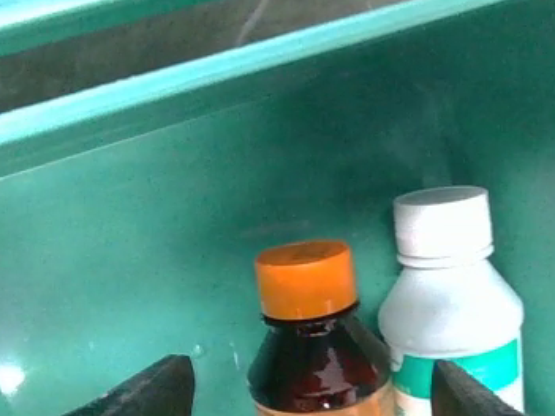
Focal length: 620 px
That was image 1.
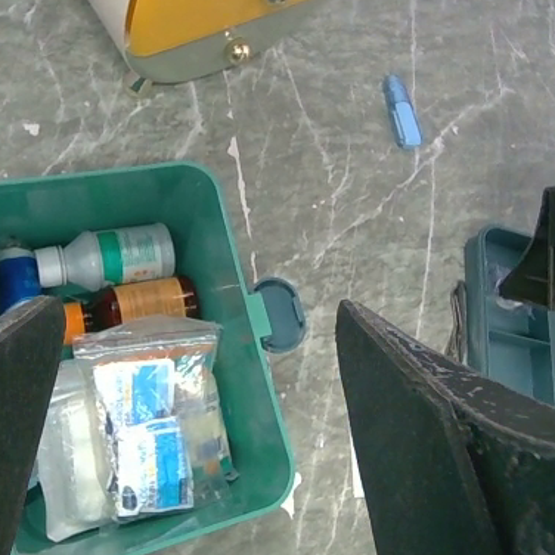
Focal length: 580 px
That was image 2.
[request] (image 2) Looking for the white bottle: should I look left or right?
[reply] left
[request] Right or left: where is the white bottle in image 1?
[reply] right
